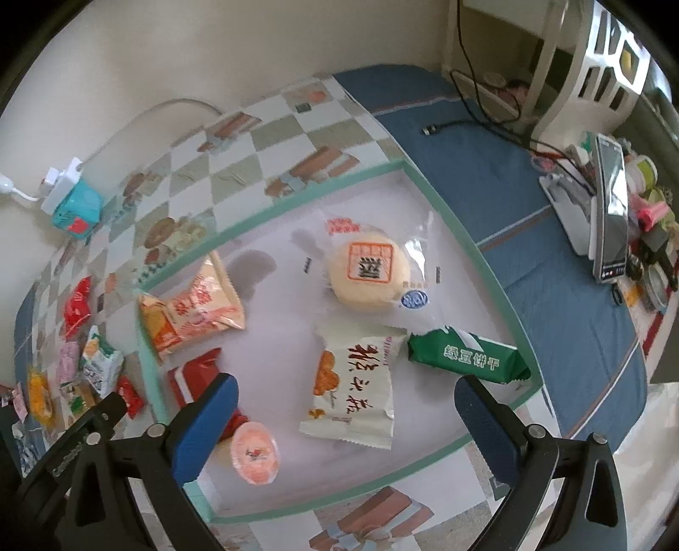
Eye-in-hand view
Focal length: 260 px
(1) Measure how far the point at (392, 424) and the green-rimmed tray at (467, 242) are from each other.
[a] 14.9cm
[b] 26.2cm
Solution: a
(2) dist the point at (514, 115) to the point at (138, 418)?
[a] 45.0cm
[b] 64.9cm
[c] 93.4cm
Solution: b
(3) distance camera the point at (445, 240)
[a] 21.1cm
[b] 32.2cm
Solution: a
